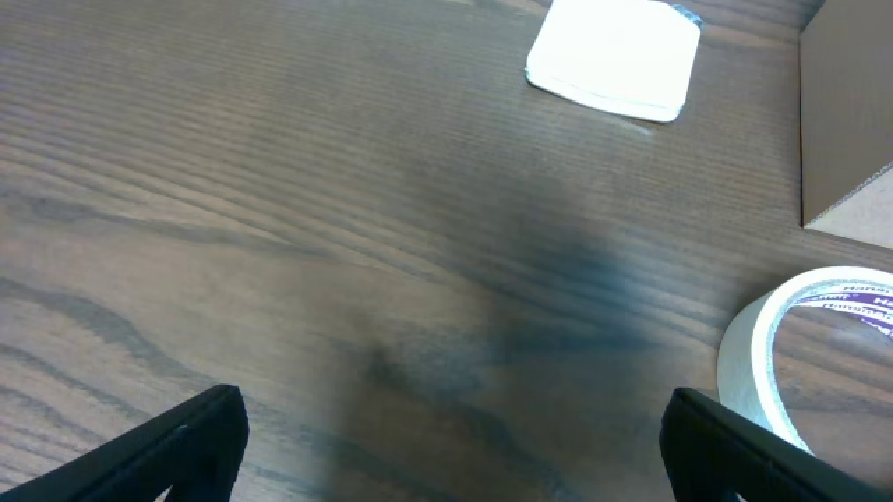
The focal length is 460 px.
Under 8 cm from my fingertips to the white tape roll at (851, 290)? Return a boolean.
false
